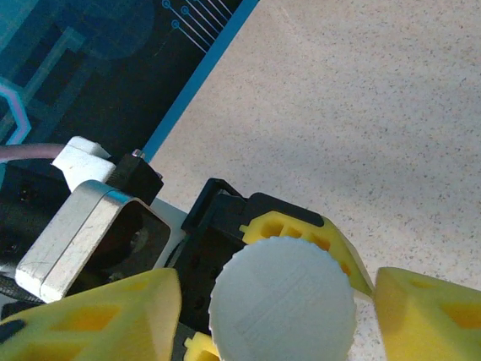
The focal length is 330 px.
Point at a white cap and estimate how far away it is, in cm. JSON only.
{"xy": [283, 298], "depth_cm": 9.0}
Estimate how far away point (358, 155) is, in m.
0.422
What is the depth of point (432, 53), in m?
0.423
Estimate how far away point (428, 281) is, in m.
0.079
